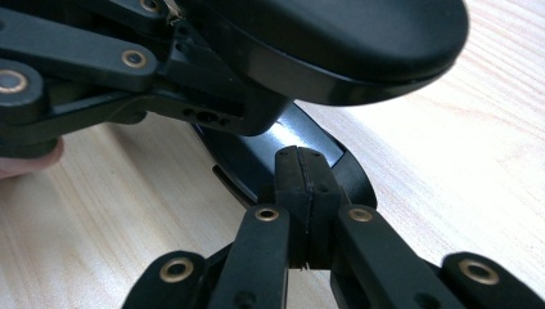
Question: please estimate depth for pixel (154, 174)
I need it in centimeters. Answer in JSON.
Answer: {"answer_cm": 13.2}

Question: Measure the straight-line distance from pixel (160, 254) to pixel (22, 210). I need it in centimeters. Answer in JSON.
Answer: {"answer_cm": 6.7}

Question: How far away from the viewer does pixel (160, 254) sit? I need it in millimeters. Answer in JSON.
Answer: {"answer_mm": 115}

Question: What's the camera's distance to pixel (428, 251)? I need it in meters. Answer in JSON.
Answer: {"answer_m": 0.116}

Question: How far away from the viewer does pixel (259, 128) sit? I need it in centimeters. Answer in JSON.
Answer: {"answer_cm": 7.9}

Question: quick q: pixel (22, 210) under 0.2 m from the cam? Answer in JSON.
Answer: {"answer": true}

